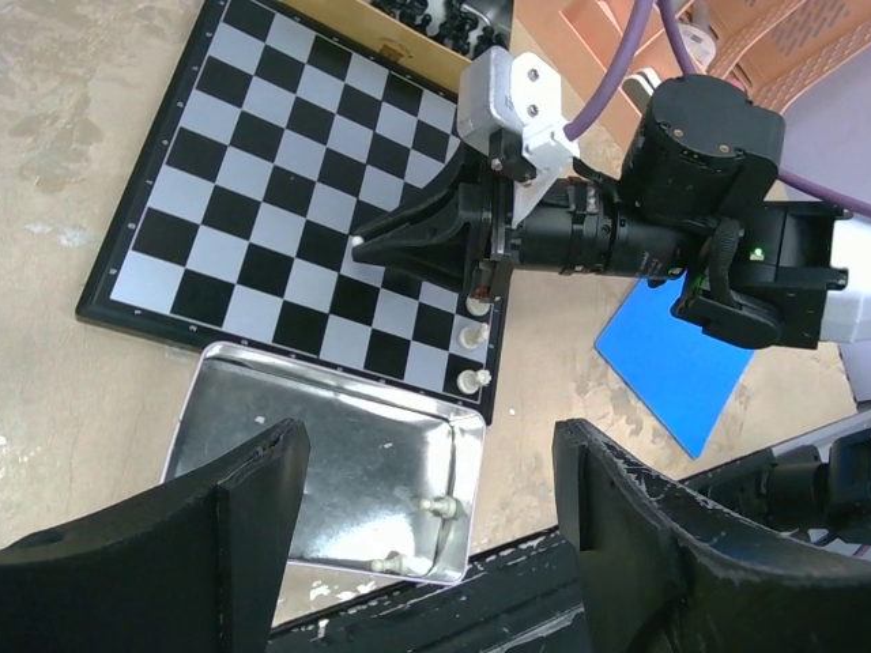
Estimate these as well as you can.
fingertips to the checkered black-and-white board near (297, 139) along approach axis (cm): 31.0
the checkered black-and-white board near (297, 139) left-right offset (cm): 11.7 to the left
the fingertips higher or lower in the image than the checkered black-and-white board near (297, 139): lower
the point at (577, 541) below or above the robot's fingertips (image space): below
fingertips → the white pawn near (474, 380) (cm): 29.8
